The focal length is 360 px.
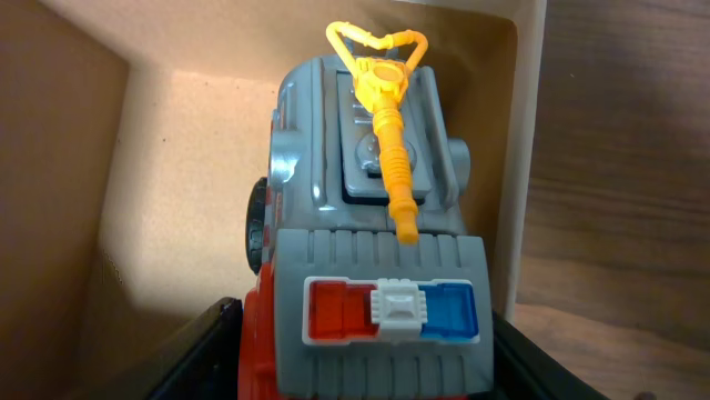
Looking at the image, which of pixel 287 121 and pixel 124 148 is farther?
pixel 124 148

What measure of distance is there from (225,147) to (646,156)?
0.23 m

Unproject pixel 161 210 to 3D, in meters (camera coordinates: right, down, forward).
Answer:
(-0.101, 0.006, 0.191)

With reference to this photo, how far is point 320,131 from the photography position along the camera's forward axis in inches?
3.17

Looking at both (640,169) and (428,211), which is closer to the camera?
(428,211)

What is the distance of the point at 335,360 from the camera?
65 mm

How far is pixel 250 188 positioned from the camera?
191mm

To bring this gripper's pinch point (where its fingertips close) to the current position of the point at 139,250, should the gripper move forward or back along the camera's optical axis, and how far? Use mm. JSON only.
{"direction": "forward", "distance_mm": 94}

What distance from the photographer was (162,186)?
19.2 cm

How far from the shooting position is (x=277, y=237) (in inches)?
2.74

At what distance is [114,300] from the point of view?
0.610 ft

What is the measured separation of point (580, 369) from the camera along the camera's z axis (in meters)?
0.19

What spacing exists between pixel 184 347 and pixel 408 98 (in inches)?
2.84

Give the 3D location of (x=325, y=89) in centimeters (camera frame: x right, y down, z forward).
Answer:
(-0.6, -2.6, 8.6)

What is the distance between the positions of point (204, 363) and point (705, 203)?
249mm

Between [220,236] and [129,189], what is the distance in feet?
0.18

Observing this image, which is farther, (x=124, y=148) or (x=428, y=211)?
(x=124, y=148)

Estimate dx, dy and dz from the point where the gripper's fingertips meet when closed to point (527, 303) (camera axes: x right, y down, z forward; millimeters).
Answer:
(93, 21, 94)

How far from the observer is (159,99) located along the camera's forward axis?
19.3 centimetres

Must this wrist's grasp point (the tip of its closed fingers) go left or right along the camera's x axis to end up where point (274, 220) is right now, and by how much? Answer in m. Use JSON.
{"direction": "left", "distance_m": 0.017}

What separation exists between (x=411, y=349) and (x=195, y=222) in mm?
157

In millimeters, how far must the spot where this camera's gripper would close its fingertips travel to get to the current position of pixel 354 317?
33

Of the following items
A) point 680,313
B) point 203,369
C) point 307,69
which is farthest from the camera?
point 680,313

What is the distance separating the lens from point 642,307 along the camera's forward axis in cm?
18.7

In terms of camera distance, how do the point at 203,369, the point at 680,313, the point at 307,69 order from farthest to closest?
the point at 680,313 > the point at 307,69 > the point at 203,369

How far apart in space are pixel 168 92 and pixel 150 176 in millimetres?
46

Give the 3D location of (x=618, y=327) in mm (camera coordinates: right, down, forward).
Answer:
(140, 67, 187)
